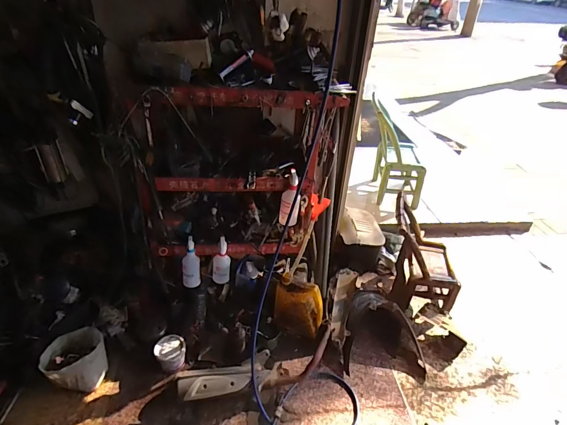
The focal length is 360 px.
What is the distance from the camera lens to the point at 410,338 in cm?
158.7

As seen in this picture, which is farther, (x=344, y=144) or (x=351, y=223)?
(x=351, y=223)

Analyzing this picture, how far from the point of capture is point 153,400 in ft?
4.383

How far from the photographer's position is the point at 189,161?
1339 mm

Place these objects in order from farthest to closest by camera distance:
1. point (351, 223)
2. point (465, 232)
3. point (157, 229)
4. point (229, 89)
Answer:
point (465, 232), point (351, 223), point (157, 229), point (229, 89)

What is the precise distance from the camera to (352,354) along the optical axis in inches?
60.37

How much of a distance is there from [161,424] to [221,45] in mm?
1396

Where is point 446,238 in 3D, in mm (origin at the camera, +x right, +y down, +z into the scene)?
(1022, 163, 2257)

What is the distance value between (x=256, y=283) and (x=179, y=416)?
1.916 ft

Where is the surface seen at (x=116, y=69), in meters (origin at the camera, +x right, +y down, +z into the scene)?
(-0.591, -0.505, 1.275)

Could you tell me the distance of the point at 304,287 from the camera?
1529 mm

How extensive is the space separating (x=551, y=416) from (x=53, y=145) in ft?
6.989

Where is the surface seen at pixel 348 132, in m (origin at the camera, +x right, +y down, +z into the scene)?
(0.280, -0.342, 1.543)

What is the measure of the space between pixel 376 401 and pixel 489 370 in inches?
20.30

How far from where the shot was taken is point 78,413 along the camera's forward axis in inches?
50.44

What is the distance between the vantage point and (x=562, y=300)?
6.139ft

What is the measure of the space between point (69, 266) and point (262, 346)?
34.29 inches

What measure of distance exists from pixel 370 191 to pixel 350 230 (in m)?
0.665

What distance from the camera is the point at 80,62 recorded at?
3.702ft

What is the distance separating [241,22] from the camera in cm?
132.8

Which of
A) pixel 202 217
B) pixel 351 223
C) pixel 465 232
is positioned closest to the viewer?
pixel 202 217

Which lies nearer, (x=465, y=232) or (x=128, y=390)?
(x=128, y=390)

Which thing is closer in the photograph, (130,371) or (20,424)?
(20,424)
